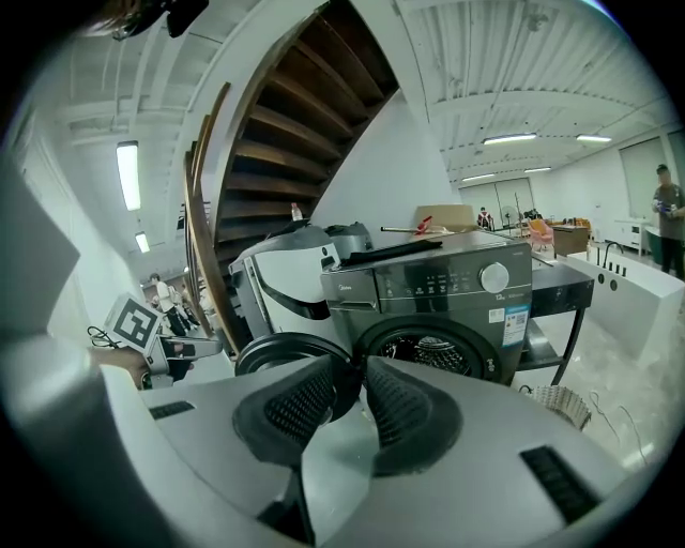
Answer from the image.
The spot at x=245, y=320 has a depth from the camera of 1.65 m.
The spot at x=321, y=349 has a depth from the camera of 0.52 m.
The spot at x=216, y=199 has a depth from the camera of 1.08 m.
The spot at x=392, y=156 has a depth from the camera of 1.59 m.
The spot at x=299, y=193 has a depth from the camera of 1.72 m.
